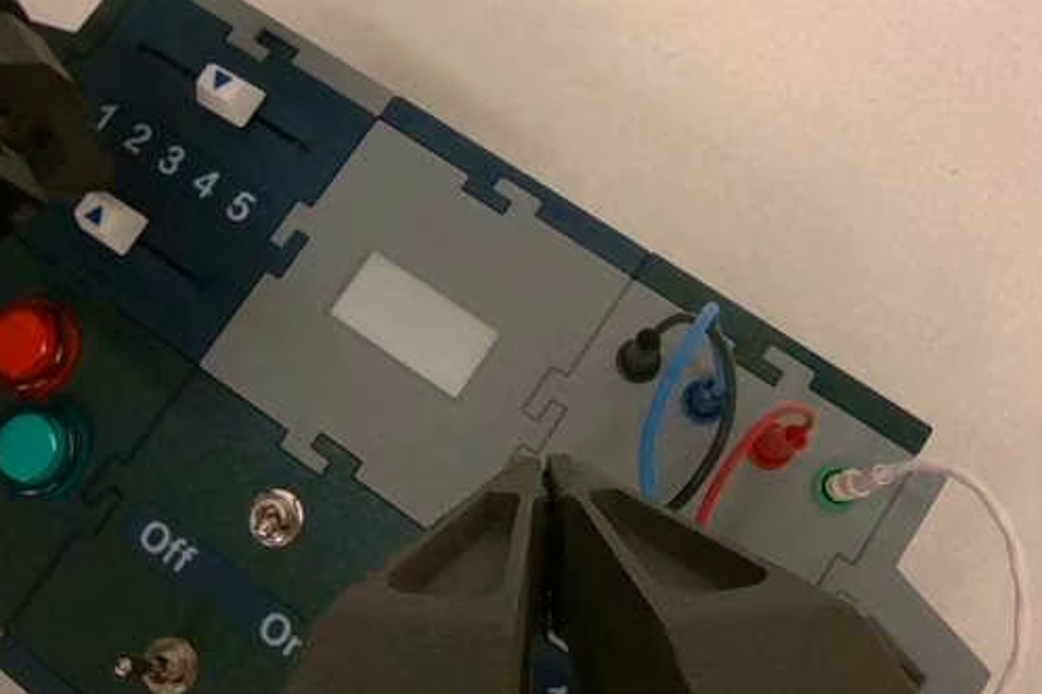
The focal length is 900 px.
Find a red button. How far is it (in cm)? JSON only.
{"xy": [34, 334], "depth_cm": 27.8}
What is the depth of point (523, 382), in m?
0.275
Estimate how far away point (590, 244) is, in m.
0.282
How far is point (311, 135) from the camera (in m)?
0.294
